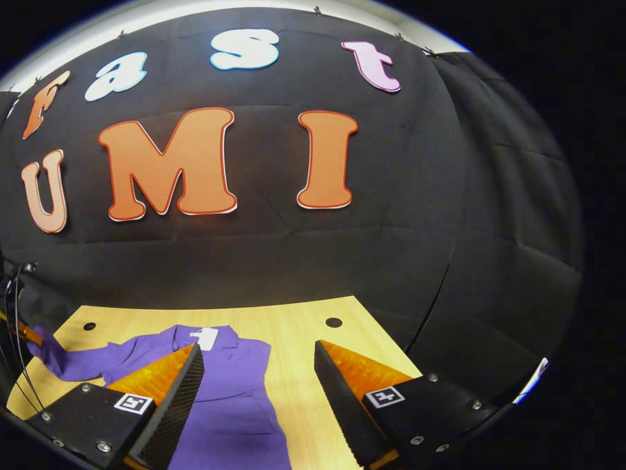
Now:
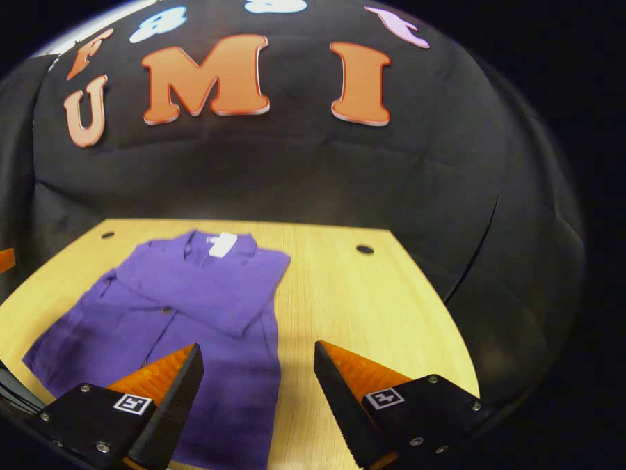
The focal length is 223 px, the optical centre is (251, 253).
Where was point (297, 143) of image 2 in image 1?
[264, 238]
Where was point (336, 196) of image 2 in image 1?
[303, 277]
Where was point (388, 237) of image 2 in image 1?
[353, 303]
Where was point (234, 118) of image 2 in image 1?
[202, 217]
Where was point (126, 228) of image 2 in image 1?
[106, 317]
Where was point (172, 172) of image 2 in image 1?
[144, 268]
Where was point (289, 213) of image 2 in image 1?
[261, 297]
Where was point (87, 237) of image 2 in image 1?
[69, 327]
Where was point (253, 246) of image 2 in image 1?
[234, 337]
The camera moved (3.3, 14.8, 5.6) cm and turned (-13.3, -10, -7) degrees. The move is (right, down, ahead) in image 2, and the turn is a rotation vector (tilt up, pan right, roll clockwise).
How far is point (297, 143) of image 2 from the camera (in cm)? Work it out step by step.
Same point in image 1: (264, 238)
Lens distortion: too large to triangulate
Depth by eye ~ 50.4 cm
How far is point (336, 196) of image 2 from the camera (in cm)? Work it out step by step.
Same point in image 1: (303, 277)
Lens distortion: too large to triangulate
Depth by eye ~ 61.4 cm
